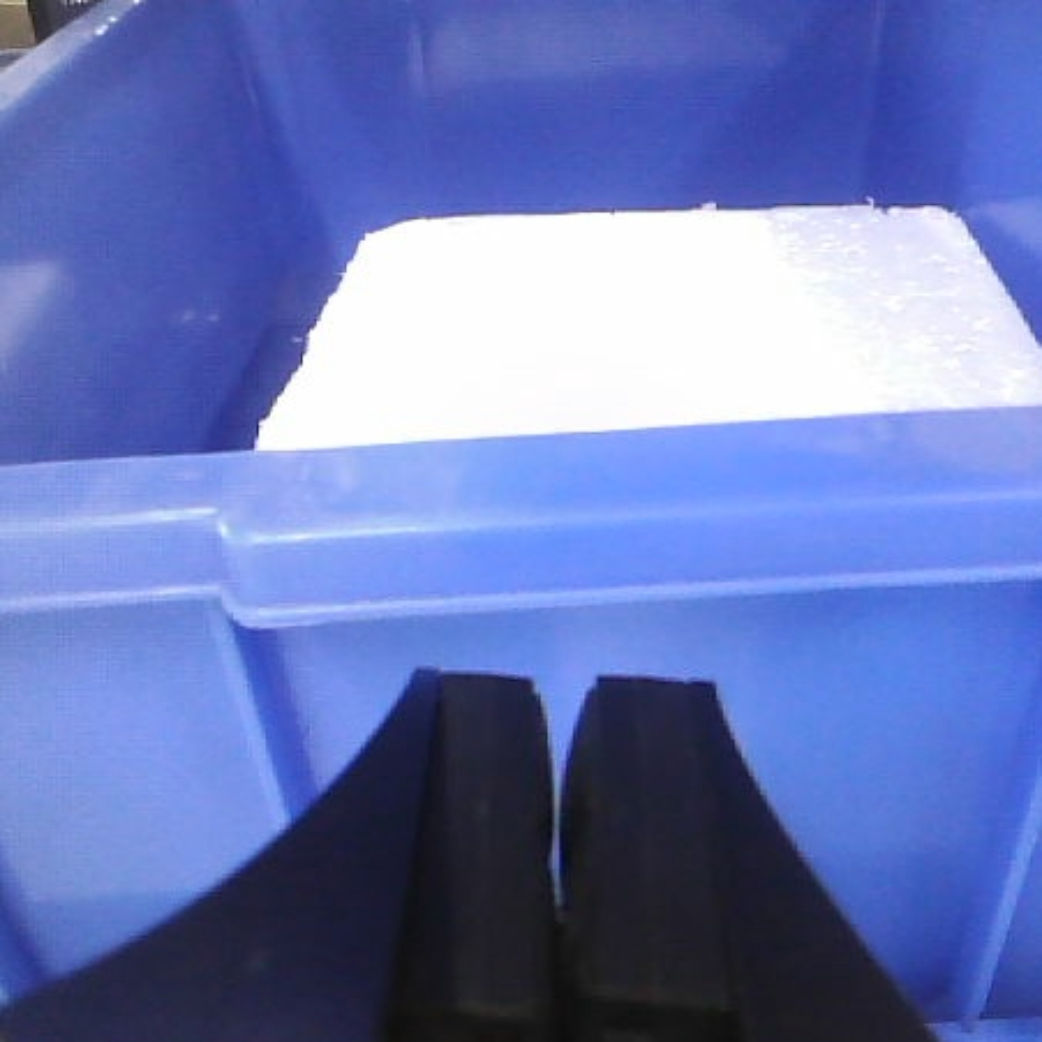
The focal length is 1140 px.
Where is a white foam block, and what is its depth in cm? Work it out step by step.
Pixel: (659, 313)
Edge pixels: (308, 337), (1010, 295)
Apparent span = √((1010 − 308)² + (337 − 295)²) = 703 px
Physical span ≈ 24.1 cm
Distance = focal length × physical span / apparent span = 1140 × 24.1 / 703 = 39.1 cm
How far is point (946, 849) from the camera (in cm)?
22.5
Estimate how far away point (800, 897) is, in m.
0.086
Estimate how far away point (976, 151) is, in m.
0.448
